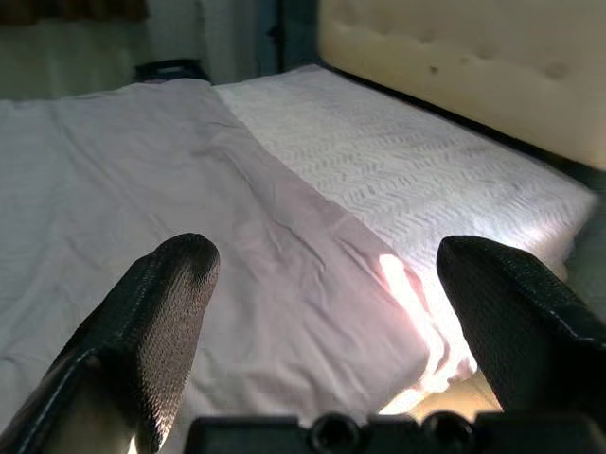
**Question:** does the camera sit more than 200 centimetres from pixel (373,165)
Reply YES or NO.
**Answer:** NO.

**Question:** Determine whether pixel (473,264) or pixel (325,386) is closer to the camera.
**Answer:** Pixel (473,264).

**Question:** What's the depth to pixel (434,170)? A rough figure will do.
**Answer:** Around 77 centimetres.

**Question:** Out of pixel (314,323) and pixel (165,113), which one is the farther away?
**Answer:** Pixel (165,113).

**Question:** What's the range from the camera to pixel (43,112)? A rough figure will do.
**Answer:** Around 98 centimetres.

